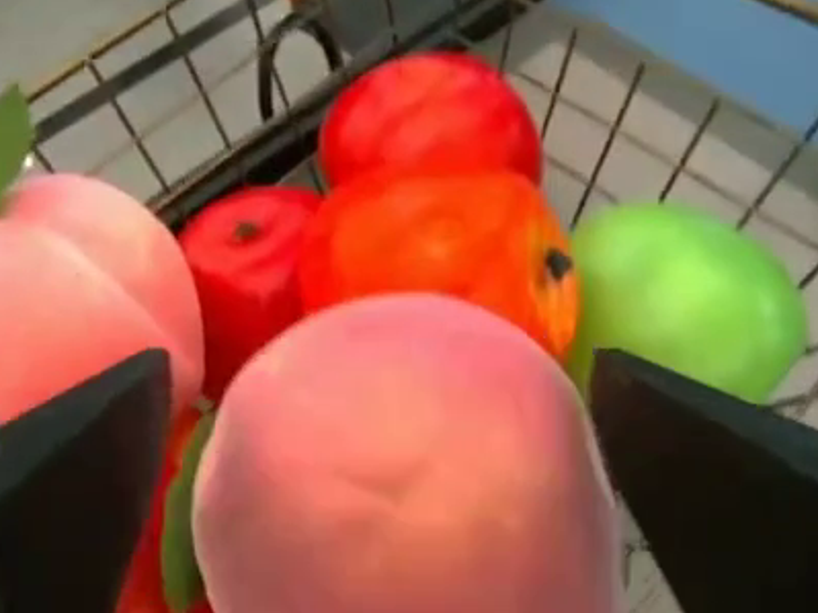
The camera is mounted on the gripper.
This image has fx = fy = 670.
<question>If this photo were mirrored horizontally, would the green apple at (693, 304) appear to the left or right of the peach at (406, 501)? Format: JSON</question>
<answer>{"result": "left"}</answer>
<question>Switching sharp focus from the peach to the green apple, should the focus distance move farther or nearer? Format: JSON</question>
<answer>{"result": "farther"}</answer>
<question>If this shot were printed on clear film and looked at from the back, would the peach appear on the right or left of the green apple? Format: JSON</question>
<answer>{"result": "right"}</answer>
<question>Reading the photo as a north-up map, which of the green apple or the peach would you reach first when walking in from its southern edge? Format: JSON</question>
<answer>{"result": "the peach"}</answer>
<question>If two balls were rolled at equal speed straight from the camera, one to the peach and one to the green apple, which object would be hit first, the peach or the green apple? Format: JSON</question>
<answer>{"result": "the peach"}</answer>
